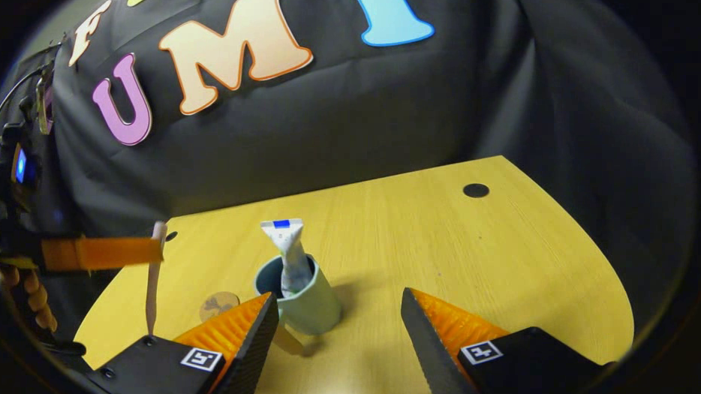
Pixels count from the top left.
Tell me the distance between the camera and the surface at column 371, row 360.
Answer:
roughly 20.7 cm
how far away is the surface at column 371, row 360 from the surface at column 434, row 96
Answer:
roughly 56.4 cm
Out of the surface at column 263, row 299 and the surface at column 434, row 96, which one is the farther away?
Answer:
the surface at column 434, row 96
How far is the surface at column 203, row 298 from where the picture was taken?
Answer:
roughly 34.2 cm
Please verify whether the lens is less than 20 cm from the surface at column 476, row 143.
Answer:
no
